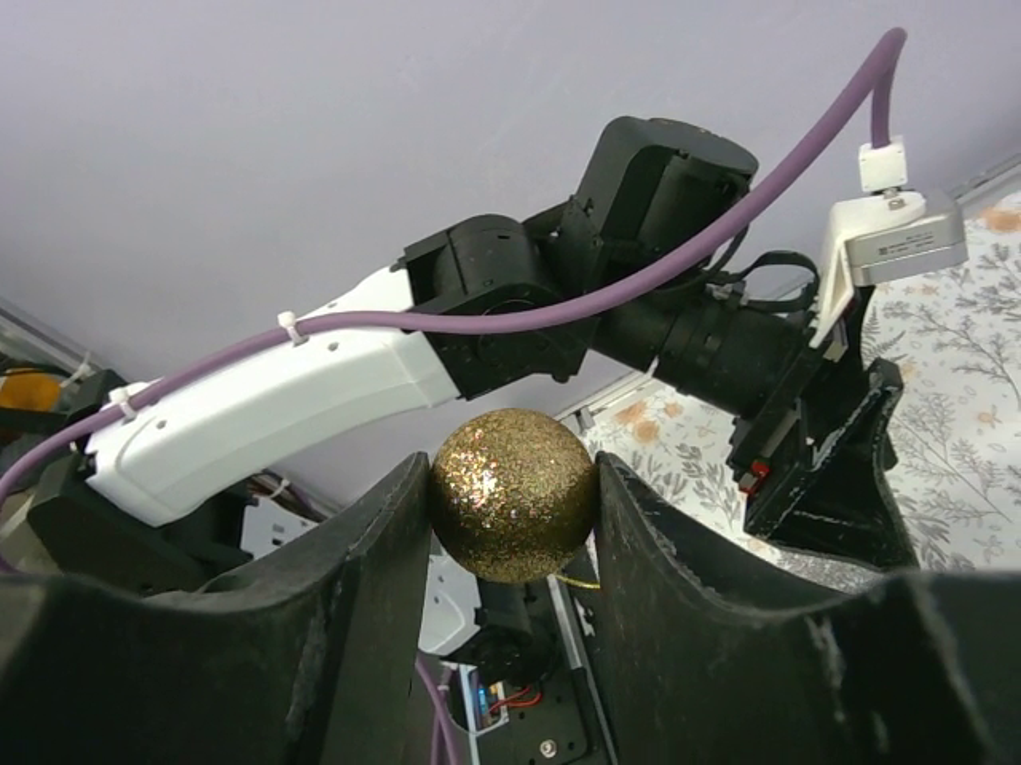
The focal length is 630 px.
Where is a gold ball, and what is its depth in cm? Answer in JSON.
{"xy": [516, 485], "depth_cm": 12.5}
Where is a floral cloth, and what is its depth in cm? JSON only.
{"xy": [948, 325], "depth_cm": 57.9}
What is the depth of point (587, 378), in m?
0.78
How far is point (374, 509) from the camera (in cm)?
10.6
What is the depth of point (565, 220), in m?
0.31
